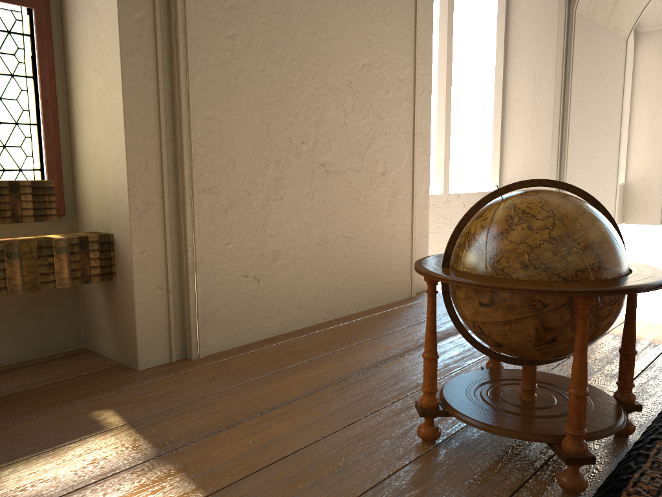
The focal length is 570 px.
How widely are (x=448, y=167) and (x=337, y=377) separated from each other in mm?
5761

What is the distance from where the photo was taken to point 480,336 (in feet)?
9.88

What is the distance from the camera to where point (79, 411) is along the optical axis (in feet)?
11.9

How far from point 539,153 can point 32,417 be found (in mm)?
8942

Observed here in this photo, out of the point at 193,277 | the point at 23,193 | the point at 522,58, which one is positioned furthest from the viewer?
the point at 522,58

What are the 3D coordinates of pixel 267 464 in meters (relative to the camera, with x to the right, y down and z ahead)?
(-0.32, 1.05, 2.94)

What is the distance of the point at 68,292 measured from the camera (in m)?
4.82

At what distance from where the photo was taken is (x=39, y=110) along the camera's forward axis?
4490mm

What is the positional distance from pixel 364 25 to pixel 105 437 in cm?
450

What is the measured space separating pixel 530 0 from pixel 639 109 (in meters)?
7.97

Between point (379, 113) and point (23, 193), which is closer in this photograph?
point (23, 193)

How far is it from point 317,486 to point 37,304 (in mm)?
3072

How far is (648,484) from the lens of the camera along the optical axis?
269 centimetres

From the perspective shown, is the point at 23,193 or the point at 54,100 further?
the point at 54,100

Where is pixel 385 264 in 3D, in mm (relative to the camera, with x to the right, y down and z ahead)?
(614, 49, 6440)

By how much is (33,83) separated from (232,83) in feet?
4.98

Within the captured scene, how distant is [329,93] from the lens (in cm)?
549

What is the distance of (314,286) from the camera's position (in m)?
5.60

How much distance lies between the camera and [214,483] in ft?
9.07

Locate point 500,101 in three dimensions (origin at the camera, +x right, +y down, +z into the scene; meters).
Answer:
(3.04, -2.84, 10.30)

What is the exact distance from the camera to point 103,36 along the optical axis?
163 inches

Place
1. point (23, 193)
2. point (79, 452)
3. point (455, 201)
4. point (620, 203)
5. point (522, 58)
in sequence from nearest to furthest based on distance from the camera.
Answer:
point (79, 452) < point (23, 193) < point (455, 201) < point (522, 58) < point (620, 203)
